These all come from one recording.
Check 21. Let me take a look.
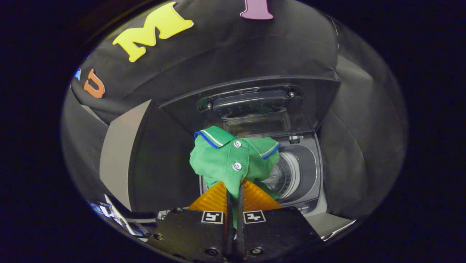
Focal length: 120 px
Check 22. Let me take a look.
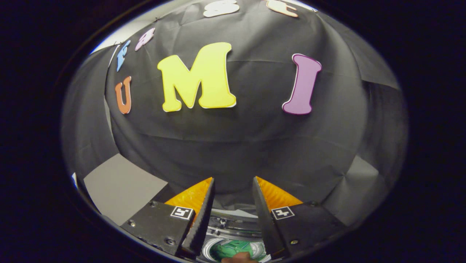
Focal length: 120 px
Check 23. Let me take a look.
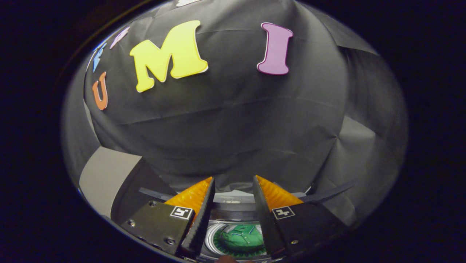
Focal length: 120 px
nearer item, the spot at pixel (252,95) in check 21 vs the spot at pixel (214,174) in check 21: the spot at pixel (214,174) in check 21
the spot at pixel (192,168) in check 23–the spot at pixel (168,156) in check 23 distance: 18.1 cm
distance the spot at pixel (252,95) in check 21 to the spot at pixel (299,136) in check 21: 22.5 cm
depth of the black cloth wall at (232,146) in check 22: 52.0 cm
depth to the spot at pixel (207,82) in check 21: 55.6 cm
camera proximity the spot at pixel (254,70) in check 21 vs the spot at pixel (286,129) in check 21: the spot at pixel (286,129) in check 21
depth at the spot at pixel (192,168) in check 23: 68.2 cm
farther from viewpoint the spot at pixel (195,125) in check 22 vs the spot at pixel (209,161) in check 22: the spot at pixel (209,161) in check 22
